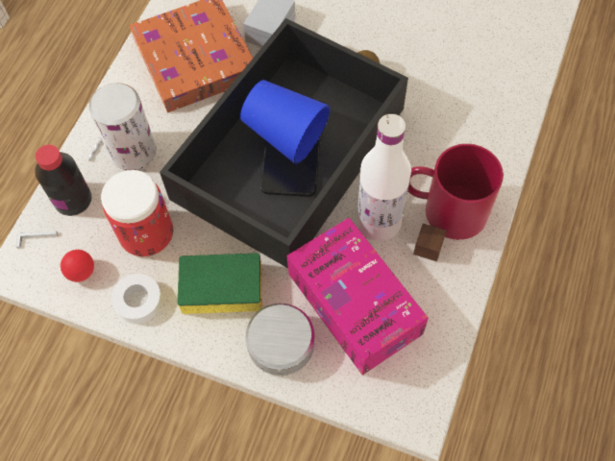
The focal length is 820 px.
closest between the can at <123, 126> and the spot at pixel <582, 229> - The can at <123, 126>.
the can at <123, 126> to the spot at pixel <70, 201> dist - 12.8 centimeters.
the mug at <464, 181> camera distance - 111.4 centimeters.
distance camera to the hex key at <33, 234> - 110.0 centimeters.
